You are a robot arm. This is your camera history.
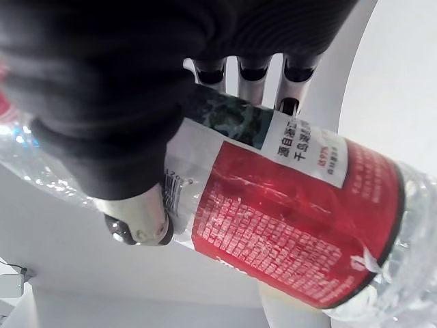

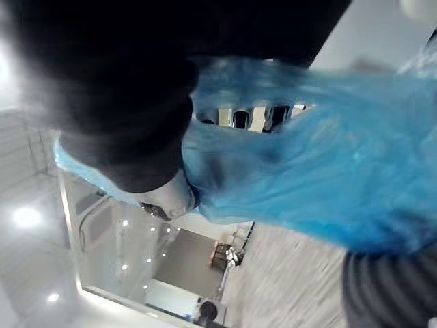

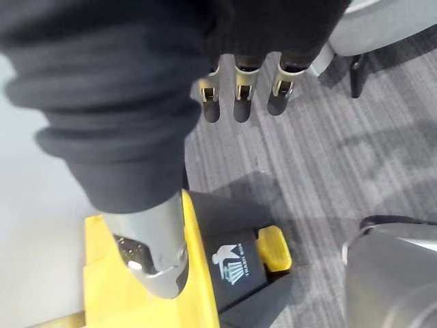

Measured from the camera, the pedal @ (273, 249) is 57.7 cm away.
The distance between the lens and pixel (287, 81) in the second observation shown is 12.6 cm.
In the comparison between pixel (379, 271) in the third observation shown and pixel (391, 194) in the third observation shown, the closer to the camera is pixel (379, 271) in the third observation shown.
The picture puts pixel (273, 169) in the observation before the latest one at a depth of 14.0 cm.
